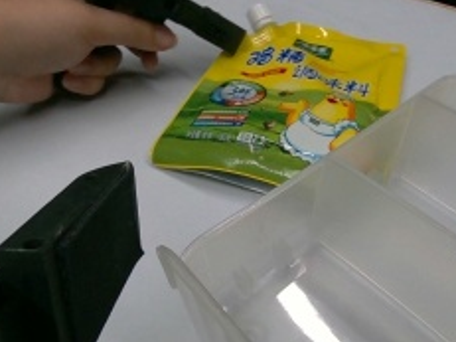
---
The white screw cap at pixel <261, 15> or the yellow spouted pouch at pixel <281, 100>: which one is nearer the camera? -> The yellow spouted pouch.
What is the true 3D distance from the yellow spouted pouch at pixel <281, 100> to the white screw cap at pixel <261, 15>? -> 11.8 cm.
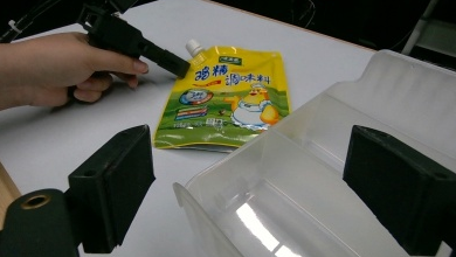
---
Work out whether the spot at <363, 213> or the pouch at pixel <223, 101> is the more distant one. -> The pouch at pixel <223, 101>.
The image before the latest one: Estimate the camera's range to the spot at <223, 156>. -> 27.1 cm.
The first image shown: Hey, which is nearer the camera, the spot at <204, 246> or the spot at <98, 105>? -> The spot at <204, 246>.
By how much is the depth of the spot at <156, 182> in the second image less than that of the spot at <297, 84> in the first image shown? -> 8.0 cm.
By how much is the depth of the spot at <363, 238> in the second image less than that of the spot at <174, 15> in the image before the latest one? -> 12.7 cm.
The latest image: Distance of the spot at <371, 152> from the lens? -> 8.7 cm.
